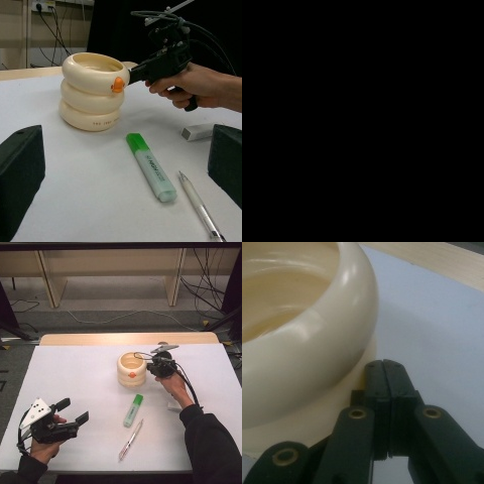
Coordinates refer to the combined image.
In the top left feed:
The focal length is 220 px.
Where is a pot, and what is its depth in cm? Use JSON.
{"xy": [92, 91], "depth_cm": 30.2}
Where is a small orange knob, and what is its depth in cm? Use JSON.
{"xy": [116, 85], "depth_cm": 30.3}
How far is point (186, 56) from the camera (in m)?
0.33
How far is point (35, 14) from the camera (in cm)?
156.1
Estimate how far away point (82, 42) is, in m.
1.89
